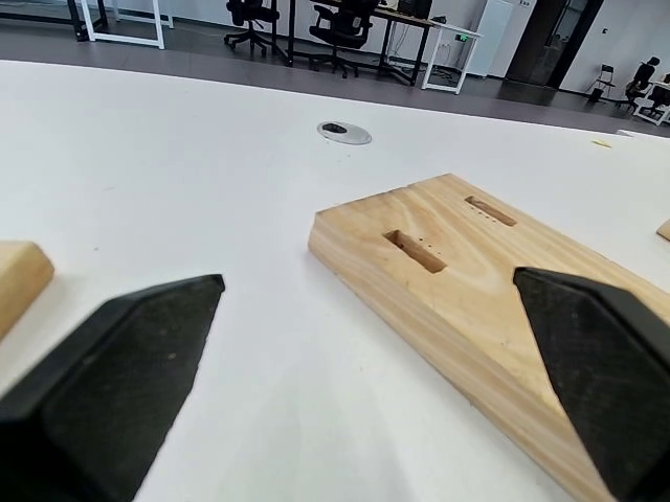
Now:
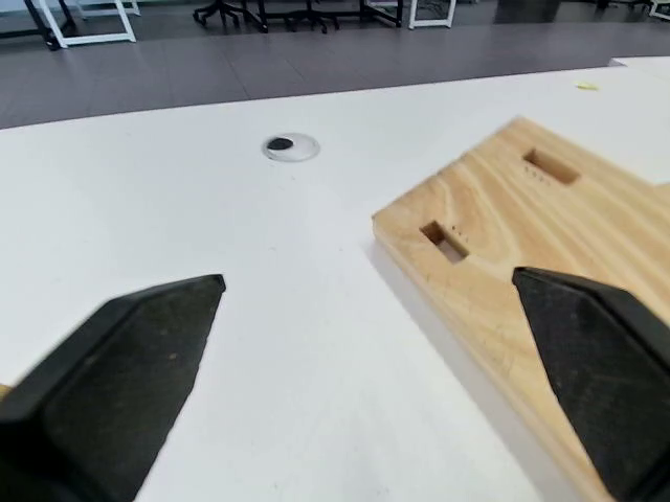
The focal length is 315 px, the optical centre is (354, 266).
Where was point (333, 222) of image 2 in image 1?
hidden
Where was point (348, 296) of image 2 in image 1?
hidden
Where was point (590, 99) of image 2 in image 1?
[605, 154]
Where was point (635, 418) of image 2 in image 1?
on the gripper
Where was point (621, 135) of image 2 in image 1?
[637, 185]
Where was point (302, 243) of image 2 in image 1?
hidden
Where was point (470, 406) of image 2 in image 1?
hidden
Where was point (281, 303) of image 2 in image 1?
hidden
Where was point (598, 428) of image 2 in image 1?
on the gripper
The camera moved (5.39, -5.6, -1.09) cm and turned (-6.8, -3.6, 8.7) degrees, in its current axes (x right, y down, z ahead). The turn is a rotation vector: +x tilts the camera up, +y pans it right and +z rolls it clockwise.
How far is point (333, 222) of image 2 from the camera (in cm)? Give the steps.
Match in image 1: hidden, so can't triangulate
Depth by eye ≈ 25.7 cm
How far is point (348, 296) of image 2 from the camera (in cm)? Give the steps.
Match in image 1: hidden, so can't triangulate
Depth by eye ≈ 20.7 cm
